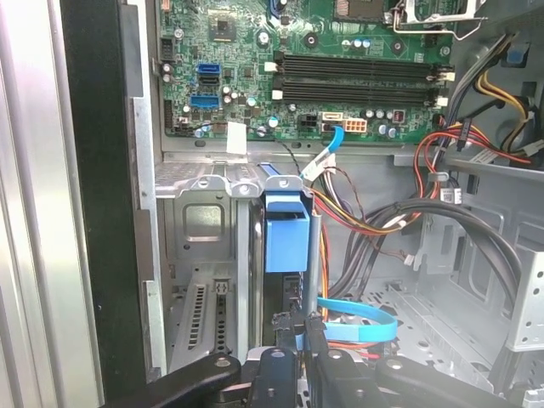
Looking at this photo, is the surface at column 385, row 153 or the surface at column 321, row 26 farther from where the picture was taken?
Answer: the surface at column 385, row 153
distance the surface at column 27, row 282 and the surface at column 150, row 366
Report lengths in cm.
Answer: 23.7 cm
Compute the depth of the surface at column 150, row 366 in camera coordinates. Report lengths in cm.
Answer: 15.9 cm
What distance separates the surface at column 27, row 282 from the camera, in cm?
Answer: 31.7 cm
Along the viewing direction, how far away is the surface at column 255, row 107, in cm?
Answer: 28.5 cm
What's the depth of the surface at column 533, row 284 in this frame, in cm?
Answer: 18.5 cm
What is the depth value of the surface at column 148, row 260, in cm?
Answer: 14.8 cm
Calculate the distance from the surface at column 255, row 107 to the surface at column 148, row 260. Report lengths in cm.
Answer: 18.0 cm
